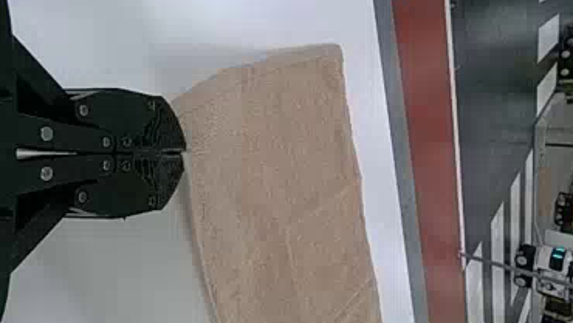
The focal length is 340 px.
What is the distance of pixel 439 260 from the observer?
2973 mm

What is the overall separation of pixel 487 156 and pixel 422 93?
6.310ft

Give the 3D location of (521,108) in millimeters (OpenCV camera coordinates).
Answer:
(3488, -783, 4810)

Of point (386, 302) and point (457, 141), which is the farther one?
point (457, 141)

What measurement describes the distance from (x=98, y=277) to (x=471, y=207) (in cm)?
390.1

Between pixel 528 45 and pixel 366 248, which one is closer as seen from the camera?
pixel 366 248

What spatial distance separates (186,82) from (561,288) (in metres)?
6.587

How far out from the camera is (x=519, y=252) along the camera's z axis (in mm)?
5406

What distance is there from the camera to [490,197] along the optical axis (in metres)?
4.007

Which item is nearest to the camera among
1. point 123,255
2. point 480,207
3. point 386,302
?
point 123,255

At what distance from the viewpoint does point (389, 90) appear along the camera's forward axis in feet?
6.821

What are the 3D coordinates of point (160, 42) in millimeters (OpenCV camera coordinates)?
(-108, -102, 287)

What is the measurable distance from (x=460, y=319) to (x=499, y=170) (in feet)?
6.278

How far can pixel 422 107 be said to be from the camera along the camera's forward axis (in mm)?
2436

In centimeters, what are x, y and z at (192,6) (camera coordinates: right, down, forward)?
(-8.5, -14.1, 30.3)

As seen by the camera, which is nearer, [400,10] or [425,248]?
[400,10]

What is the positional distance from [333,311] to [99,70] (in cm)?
42.1

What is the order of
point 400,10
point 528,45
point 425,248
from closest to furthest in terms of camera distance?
1. point 400,10
2. point 425,248
3. point 528,45

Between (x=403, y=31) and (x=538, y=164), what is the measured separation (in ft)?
17.517

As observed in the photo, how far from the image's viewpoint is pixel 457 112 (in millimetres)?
2969

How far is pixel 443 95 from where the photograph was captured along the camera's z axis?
2.709m

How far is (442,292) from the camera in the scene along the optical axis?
3113 mm

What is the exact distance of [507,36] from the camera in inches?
154.55
